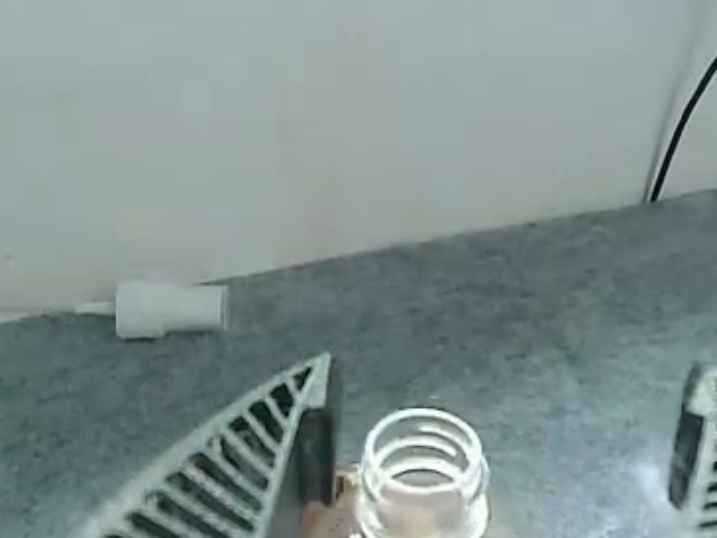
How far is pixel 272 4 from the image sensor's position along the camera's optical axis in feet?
1.11

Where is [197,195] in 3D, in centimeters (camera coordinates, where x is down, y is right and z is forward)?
(-3.1, -6.6, 36.9)

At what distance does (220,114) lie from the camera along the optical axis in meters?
0.35

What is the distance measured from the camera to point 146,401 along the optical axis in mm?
321

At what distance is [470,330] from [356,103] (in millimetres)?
108

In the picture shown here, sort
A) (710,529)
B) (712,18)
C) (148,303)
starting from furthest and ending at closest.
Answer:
(712,18), (148,303), (710,529)

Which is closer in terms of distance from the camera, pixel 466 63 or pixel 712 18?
pixel 466 63

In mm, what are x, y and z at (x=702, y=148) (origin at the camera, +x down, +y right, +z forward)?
(-64, 182, 454)

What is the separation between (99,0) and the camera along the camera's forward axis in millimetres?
317

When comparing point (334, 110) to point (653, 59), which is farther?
point (653, 59)

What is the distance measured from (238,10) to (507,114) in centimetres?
13.5

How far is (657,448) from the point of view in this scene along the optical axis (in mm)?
296

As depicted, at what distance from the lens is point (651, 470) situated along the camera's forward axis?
28.8cm

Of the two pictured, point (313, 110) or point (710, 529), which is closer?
point (710, 529)

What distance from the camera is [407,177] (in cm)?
40.1

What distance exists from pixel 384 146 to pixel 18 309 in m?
0.16

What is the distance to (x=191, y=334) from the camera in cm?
35.5

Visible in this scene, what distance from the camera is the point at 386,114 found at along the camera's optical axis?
1.250ft

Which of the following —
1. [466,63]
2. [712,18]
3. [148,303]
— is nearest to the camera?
[148,303]

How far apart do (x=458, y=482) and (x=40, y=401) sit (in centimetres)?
22.5

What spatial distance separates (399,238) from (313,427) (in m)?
0.30

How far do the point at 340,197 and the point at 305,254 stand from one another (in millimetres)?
31

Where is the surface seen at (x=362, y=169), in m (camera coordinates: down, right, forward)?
(-0.044, 0.002, 0.391)
